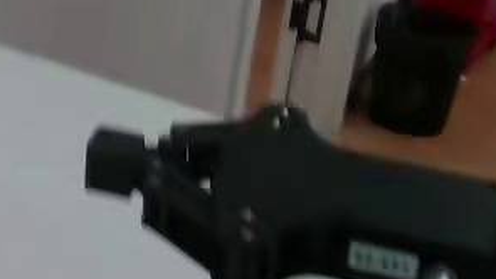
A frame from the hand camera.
| length estimate for the black bin (meters) | 0.30 |
| the black bin breadth (meters) | 0.18 |
| the black bin observed depth (meters) | 2.23 |
